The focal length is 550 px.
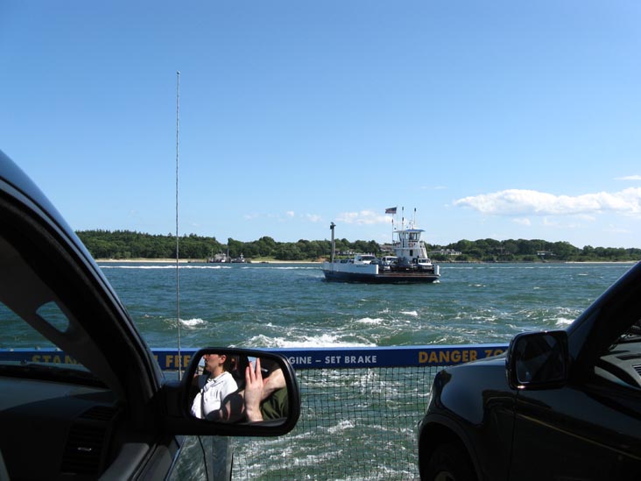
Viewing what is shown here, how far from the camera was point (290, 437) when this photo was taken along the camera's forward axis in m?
6.03

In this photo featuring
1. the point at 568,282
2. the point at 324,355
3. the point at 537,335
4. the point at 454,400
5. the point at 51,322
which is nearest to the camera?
the point at 51,322

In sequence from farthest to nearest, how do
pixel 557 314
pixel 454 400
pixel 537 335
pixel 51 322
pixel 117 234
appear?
pixel 557 314
pixel 117 234
pixel 454 400
pixel 537 335
pixel 51 322

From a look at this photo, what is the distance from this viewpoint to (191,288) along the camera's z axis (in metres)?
48.5

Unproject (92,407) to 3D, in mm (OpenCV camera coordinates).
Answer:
(-709, 520, 1722)

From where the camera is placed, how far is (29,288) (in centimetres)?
134

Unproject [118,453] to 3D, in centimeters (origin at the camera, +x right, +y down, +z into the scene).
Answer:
(-55, 58, 151)

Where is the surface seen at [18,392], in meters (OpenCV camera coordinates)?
(-0.98, 0.50, 1.80)

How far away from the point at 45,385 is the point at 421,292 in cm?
4642

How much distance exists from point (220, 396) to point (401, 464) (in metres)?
4.05

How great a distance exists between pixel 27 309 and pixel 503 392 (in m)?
1.97

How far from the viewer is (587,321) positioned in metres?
2.15

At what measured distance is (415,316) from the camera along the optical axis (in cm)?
2583

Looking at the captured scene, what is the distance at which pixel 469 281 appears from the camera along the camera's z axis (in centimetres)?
6400

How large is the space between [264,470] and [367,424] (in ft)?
4.25

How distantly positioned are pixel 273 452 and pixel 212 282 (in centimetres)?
5486

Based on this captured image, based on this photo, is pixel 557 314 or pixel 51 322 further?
pixel 557 314

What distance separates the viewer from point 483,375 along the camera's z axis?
274 cm

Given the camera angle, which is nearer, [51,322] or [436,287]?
[51,322]

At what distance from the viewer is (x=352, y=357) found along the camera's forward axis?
4328 mm

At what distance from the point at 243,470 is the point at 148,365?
151 inches

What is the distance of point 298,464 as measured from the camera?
5348 mm

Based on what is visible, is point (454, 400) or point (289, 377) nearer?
point (289, 377)
